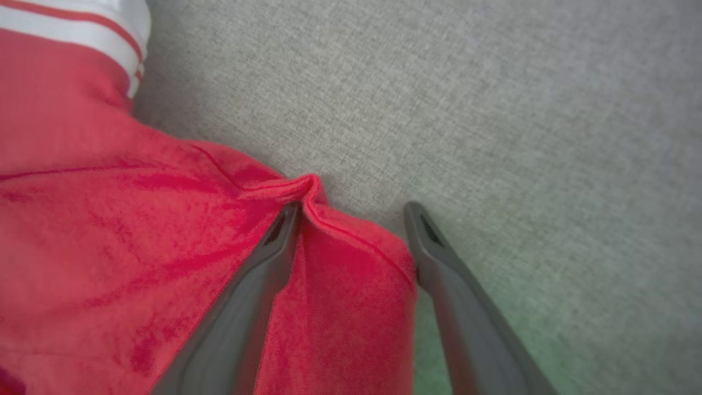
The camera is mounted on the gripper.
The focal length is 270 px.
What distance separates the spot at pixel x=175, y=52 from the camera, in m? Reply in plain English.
From the viewpoint of this photo, the spot at pixel x=175, y=52 is 0.104 m away.
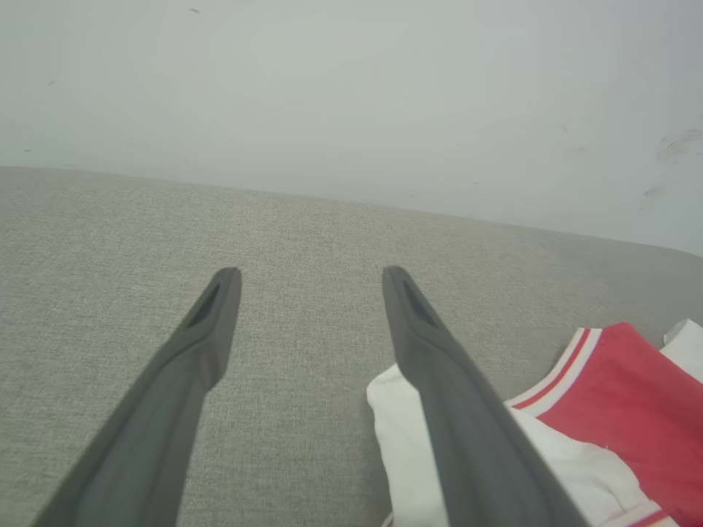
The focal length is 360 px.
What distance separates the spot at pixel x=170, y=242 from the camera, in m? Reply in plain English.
From the viewpoint of this photo, the spot at pixel x=170, y=242 is 0.289 m away.
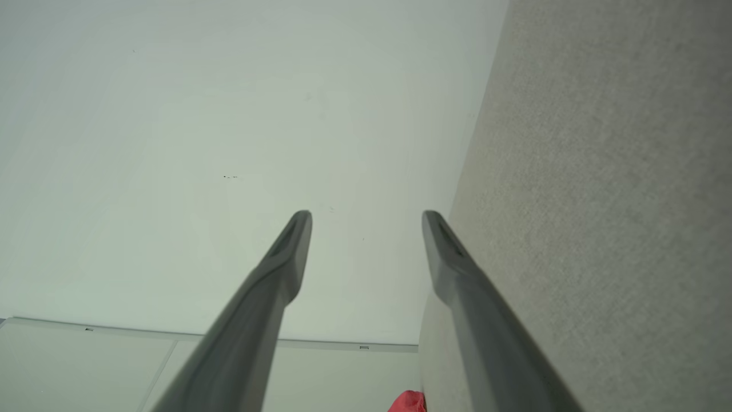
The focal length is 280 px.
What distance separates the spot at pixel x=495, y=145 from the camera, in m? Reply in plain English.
From the viewpoint of this photo, the spot at pixel x=495, y=145 is 0.305 m away.
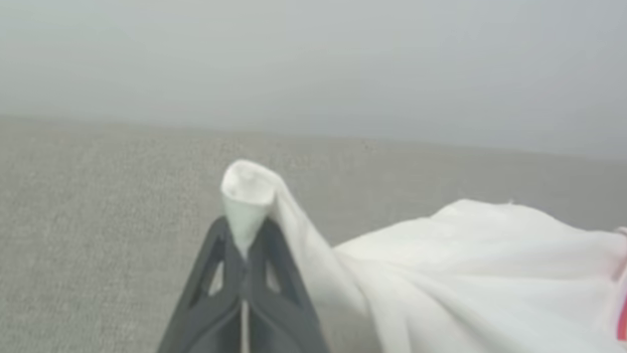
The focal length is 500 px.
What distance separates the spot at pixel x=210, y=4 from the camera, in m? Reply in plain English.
From the viewpoint of this photo, the spot at pixel x=210, y=4 is 0.499 m away.
